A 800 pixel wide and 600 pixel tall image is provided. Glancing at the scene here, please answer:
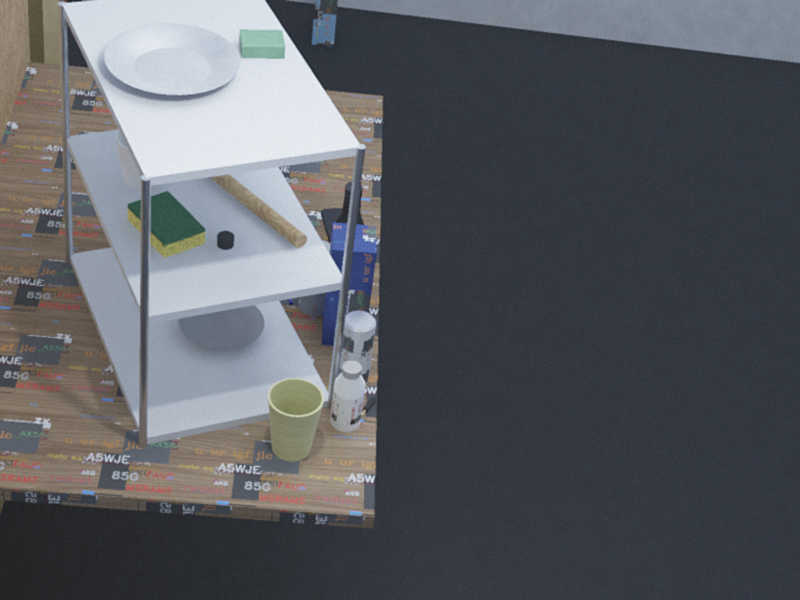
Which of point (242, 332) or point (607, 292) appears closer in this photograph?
point (242, 332)

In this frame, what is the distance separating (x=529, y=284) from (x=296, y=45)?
1301 millimetres

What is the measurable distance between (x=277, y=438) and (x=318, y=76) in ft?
8.553

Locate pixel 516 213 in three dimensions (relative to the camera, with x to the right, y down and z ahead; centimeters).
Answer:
(32.9, -24.4, 444.8)

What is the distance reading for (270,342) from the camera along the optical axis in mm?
2657

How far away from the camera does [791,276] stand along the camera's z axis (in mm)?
4365

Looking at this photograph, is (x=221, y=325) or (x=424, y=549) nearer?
(x=221, y=325)

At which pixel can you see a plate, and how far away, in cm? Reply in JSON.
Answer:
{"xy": [224, 328], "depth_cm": 266.6}

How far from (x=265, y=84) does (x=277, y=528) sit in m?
1.378

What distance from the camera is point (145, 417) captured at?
7.926 ft

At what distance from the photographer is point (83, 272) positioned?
8.999ft

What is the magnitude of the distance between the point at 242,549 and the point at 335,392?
100.6 centimetres

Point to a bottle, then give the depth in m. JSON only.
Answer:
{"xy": [348, 398], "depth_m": 2.488}

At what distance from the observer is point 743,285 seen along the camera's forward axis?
14.138 feet

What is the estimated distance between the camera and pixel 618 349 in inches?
159.18

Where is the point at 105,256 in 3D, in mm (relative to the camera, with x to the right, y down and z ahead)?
(-520, -77, 2783)

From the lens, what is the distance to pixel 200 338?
8.629 ft

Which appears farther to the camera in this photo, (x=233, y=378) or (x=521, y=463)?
(x=521, y=463)

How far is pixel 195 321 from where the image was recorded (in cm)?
266.7
